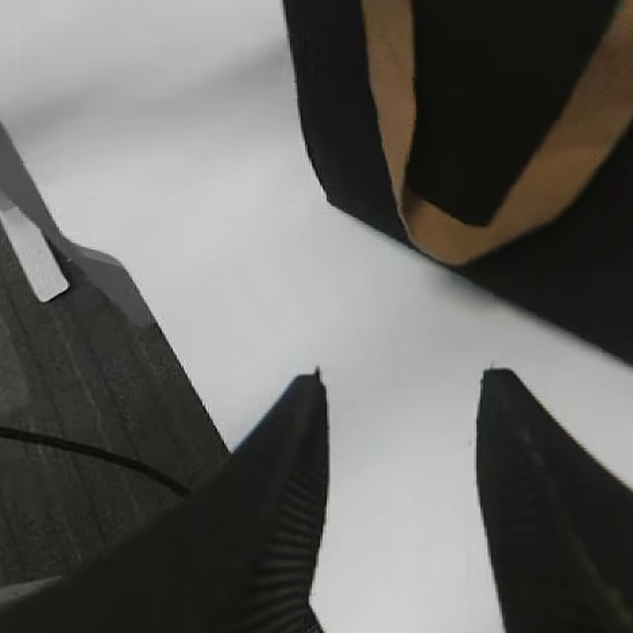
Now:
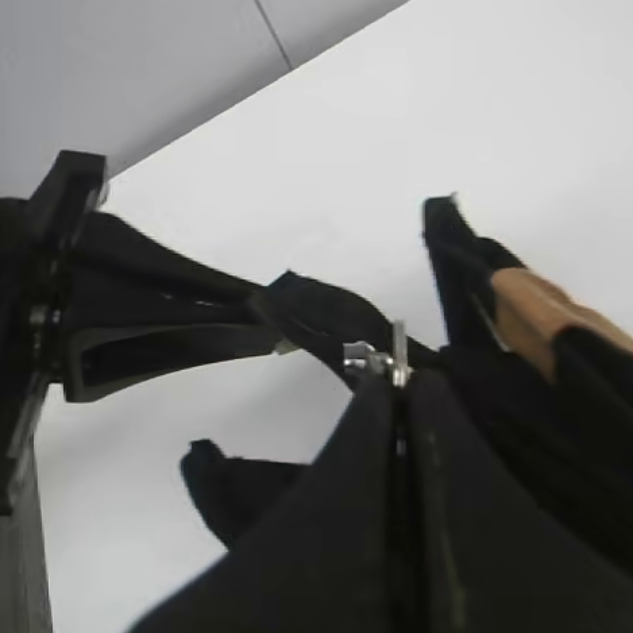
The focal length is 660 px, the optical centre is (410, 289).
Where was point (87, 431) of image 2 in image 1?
[99, 101]
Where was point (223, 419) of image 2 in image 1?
[227, 86]
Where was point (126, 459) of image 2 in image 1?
[141, 116]
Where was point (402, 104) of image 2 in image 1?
out of view
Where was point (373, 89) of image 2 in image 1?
out of view
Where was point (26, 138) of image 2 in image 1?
out of view
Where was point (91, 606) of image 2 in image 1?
[125, 204]
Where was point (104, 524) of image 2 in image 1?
[128, 156]
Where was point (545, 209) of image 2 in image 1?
out of view
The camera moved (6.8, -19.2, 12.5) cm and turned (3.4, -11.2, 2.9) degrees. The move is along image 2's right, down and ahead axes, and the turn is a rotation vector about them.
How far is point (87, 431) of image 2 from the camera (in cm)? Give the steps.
Match in image 1: (99, 101)
Lens distortion: small
Without the rotation = (99, 101) rotated by (-3.4, 11.2, -2.9) degrees = (241, 165)
Shift in y = 165 - 431 = -266 px
Pixels from centre = 165 - 289 = -124 px
Depth = (focal length · move down - pixels from centre · move ahead) / shift = (660 · (-19.2) - (-124) · 12.5) / (-266) = (-12672 - (-1550)) / (-266) = -11122 / (-266) = 41.8 cm
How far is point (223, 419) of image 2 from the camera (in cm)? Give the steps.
Match in image 1: (227, 86)
Lens distortion: small
Without the rotation = (227, 86) rotated by (-3.4, 11.2, -2.9) degrees = (354, 140)
Shift in y = 140 - 419 = -279 px
Pixels from centre = 140 - 289 = -149 px
Depth = (focal length · move down - pixels from centre · move ahead) / shift = (660 · (-19.2) - (-149) · 12.5) / (-279) = (-12672 - (-1862.5)) / (-279) = -10809.5 / (-279) = 38.7 cm
